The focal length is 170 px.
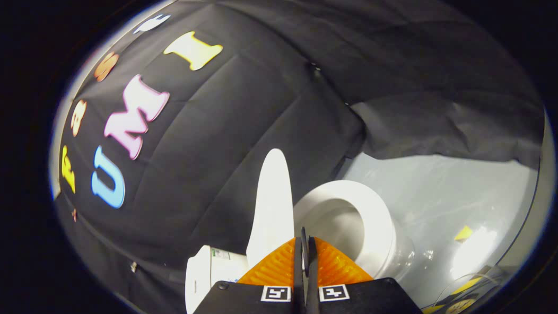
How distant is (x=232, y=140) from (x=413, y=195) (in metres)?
0.724

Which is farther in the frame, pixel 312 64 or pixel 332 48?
pixel 312 64

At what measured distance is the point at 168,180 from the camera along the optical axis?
2.135 feet

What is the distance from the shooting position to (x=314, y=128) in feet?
2.496

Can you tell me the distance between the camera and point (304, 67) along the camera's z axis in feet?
2.220

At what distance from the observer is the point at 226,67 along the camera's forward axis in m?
0.598

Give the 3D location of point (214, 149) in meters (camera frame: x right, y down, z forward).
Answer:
(-0.262, -0.037, 0.673)

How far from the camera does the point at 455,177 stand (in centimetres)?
33.5

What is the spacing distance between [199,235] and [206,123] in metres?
0.623

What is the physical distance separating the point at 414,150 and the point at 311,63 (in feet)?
2.097

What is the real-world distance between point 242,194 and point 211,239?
0.356 metres

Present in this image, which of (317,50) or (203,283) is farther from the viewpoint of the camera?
(317,50)

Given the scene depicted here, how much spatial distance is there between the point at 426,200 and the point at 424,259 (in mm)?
229

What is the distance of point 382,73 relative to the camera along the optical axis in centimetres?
52.8

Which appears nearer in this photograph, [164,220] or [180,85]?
[180,85]

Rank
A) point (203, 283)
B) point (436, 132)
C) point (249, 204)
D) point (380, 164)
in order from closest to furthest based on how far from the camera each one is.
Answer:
point (203, 283), point (436, 132), point (380, 164), point (249, 204)

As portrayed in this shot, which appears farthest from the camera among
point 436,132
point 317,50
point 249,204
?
point 249,204

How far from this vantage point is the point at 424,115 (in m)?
0.520

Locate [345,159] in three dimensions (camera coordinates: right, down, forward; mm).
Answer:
(352, 14, 877)

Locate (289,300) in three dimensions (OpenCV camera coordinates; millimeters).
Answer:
(1, 70, 50)

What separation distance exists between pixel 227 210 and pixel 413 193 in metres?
0.779

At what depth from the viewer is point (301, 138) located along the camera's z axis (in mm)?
757

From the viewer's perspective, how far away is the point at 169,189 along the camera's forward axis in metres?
0.659
